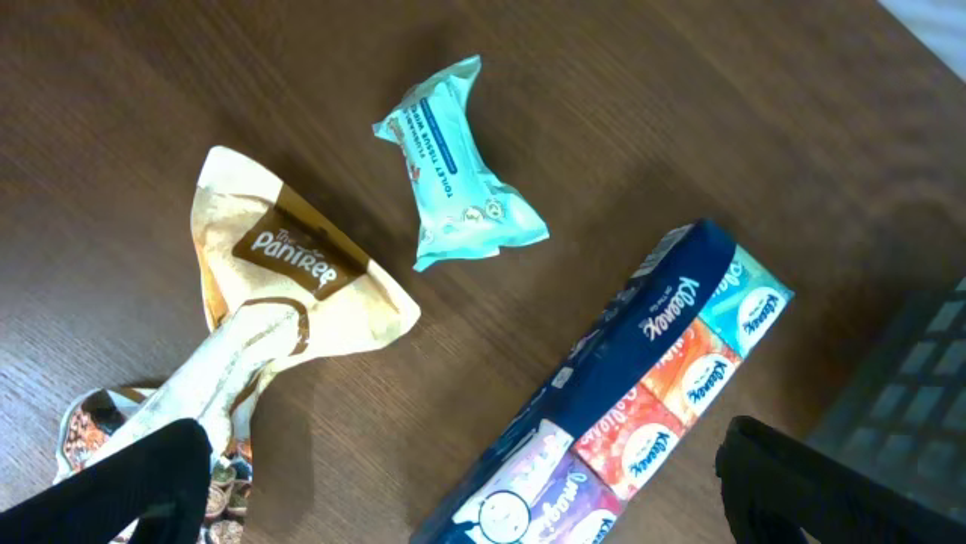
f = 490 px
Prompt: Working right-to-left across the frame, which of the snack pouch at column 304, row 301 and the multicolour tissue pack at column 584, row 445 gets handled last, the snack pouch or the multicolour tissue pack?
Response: the snack pouch

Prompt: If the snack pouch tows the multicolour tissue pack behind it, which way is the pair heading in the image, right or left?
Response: left

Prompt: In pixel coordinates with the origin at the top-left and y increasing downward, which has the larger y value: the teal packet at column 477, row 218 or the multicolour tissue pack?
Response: the multicolour tissue pack

